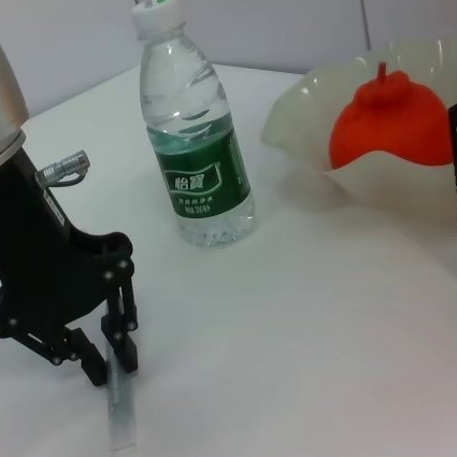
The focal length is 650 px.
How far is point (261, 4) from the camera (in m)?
0.733
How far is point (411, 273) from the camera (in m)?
0.390
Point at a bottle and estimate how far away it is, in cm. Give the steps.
Position in the image: (196, 140)
Endpoints: (147, 133), (229, 109)
Size in the image = √((229 - 147)² + (133 - 109)²) = 85 px
Actual size ≈ 5.8 cm
Depth = focal length · actual size / size in the image = 650 · 5.8 / 85 = 44.4 cm
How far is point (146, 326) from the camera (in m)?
0.427
